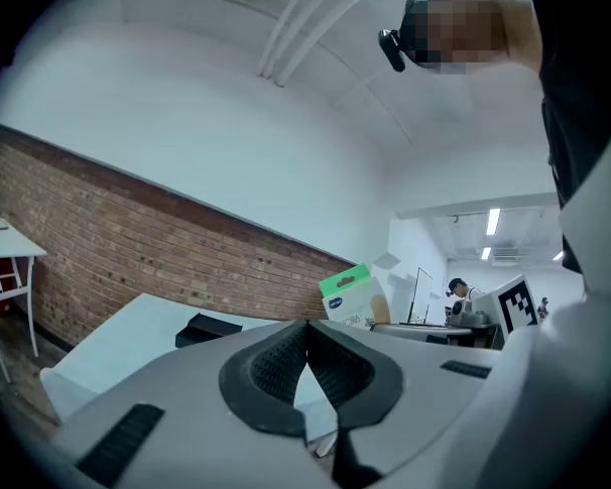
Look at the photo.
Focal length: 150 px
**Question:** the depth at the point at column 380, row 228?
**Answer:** 1.60 metres

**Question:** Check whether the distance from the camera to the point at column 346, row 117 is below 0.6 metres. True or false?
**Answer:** false

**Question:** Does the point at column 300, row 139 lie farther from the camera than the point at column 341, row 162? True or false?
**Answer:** false

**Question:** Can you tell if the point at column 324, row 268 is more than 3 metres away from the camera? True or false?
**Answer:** false

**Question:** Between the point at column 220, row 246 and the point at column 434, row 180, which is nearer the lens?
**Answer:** the point at column 220, row 246

